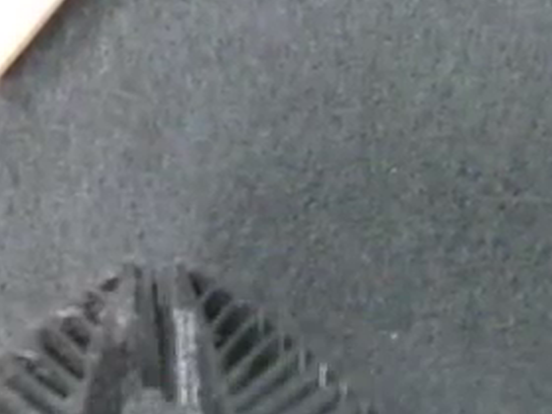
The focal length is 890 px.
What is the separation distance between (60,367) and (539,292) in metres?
0.08

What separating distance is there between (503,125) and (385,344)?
0.04 m

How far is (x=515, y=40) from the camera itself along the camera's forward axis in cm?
13.5

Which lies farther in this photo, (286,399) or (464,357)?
(464,357)

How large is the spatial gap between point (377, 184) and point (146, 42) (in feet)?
0.13

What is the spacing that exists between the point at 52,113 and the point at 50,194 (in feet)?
0.04

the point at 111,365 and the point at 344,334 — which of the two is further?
the point at 344,334

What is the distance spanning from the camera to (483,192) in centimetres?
13.9

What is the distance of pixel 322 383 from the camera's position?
0.334 ft

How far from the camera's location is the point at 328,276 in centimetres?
14.0

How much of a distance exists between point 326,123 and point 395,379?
0.04 meters

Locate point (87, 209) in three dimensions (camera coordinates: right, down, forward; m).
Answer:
(-0.029, 0.000, 0.134)

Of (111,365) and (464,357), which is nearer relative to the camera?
(111,365)

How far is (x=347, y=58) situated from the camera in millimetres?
133

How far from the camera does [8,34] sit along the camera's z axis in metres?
0.12

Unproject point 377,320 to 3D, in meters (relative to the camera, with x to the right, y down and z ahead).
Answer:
(0.016, 0.018, 0.142)

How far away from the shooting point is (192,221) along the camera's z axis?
136mm

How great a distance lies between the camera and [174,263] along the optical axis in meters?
0.14

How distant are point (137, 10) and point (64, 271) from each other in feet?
0.13

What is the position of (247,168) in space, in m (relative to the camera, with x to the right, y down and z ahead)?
(-0.004, -0.006, 0.135)

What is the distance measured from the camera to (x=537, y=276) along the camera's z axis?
0.14 metres
